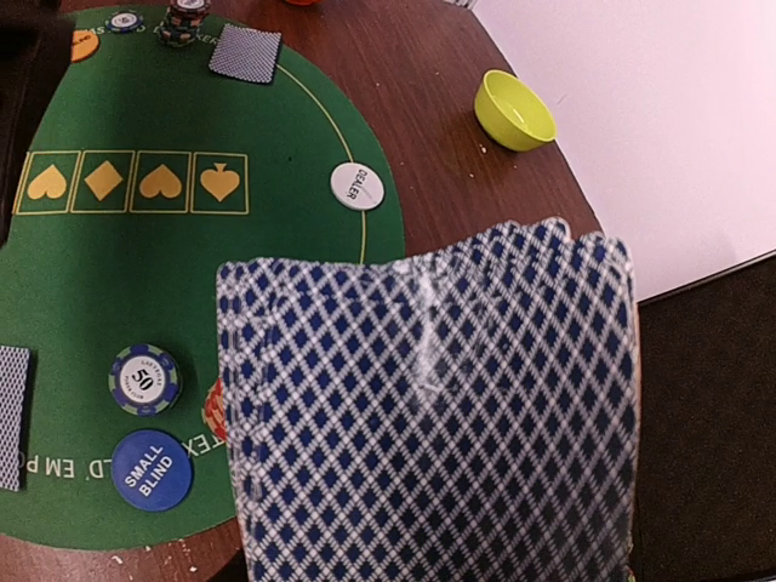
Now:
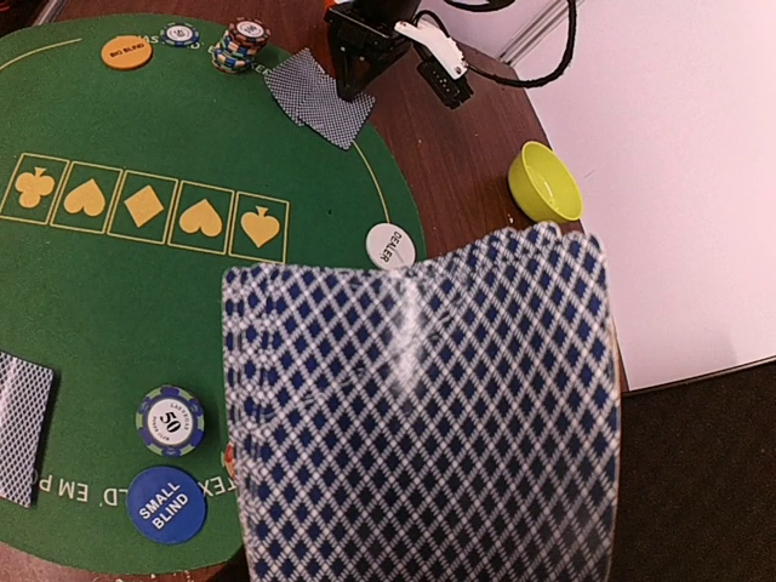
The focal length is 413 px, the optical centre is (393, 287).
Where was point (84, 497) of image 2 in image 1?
[70, 473]
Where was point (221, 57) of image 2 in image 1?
[166, 33]
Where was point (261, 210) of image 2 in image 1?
[219, 166]
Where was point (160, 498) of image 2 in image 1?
[144, 464]
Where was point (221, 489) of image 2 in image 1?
[205, 447]
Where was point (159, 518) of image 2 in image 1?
[145, 485]
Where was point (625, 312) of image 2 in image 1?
[618, 232]
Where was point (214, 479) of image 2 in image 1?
[197, 438]
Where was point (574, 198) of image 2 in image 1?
[547, 122]
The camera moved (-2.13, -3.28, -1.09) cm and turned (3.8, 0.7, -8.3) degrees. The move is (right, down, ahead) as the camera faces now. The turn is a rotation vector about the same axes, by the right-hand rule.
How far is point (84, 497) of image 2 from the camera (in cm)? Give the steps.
Same point in image 1: (70, 473)
Lens distortion: too large to triangulate
Depth: about 17.1 cm
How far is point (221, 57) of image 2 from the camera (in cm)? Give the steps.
Same point in image 1: (166, 33)
Lens distortion: too large to triangulate
Depth: about 31.9 cm
